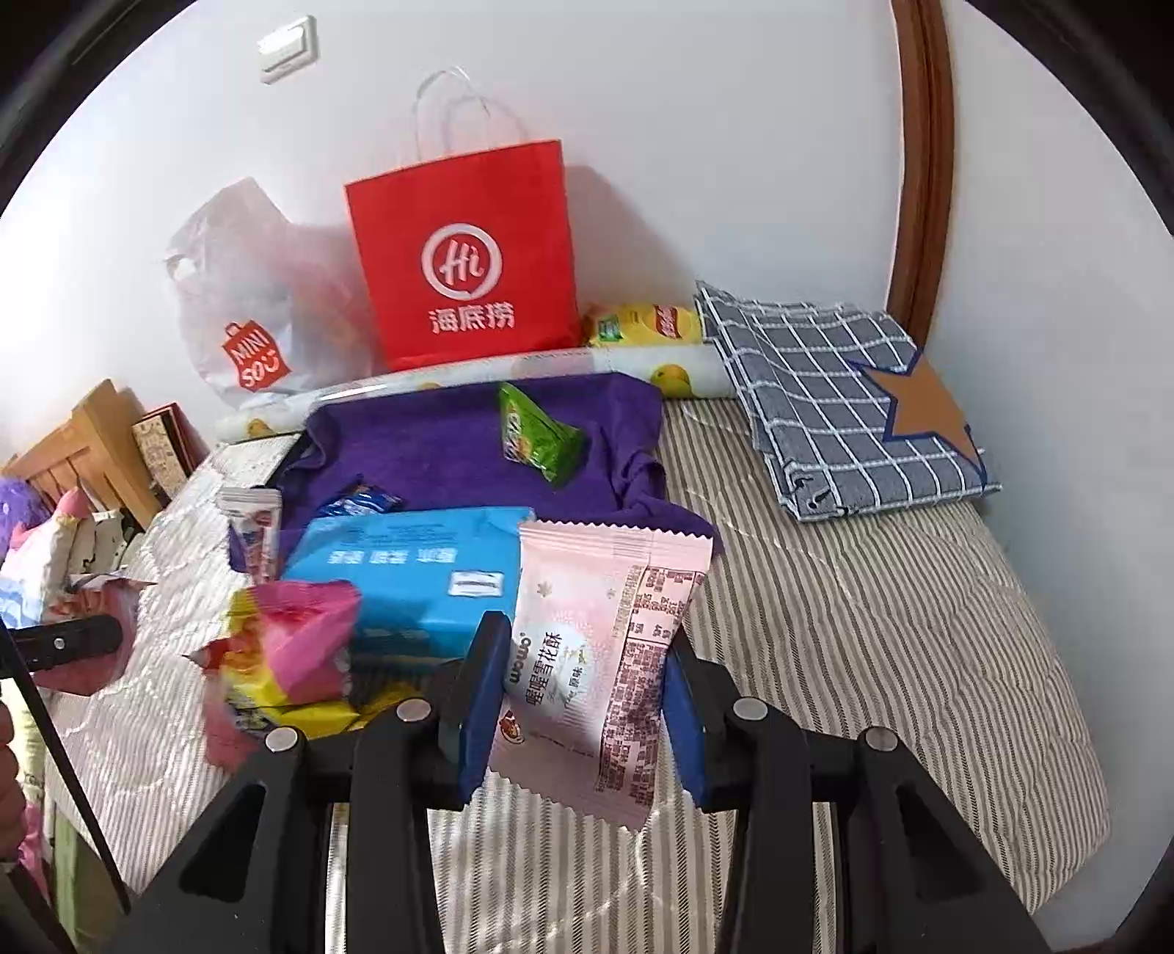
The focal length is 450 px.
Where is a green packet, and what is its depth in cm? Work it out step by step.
Position in the image: (540, 437)
Endpoints: (500, 415), (579, 468)
Size in pixels = √((579 - 500)² + (468 - 415)²) = 95 px
Actual size ≈ 7.9 cm
Distance from the camera = focal length × actual size / size in pixels = 450 × 7.9 / 95 = 37.4 cm
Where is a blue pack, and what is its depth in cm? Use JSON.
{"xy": [419, 580], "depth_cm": 22.1}
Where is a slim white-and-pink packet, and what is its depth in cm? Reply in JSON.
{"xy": [254, 529], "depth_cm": 21.0}
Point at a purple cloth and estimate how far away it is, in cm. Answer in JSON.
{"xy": [470, 448], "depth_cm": 40.6}
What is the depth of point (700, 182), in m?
0.426
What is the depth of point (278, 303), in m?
0.384
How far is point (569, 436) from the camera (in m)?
0.369
